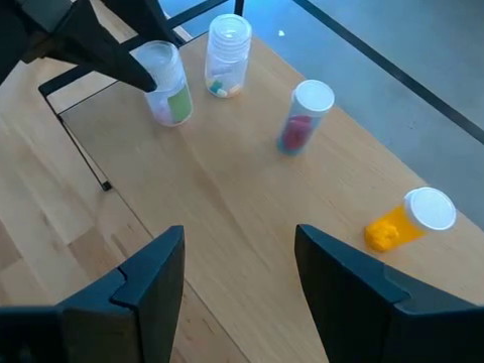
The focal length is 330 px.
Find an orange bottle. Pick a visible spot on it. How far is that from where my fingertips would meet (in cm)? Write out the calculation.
Where the fingertips would meet: at (246, 236), depth ~ 10.9 cm
Orange bottle: at (424, 215), depth ~ 18.6 cm
Forward = object depth - fingertip depth = 18.6 - 10.9 = 7.7 cm
Right of the fingertips ~ 10.9 cm
Down from the fingertips ~ 0.1 cm
Total distance = sqrt(forward**2 + right**2 + down**2) = sqrt(7.7**2 + 10.9**2 + 0.1**2) = 13.3 cm
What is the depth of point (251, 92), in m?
0.295
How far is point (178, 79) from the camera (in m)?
0.237
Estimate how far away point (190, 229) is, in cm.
23.7
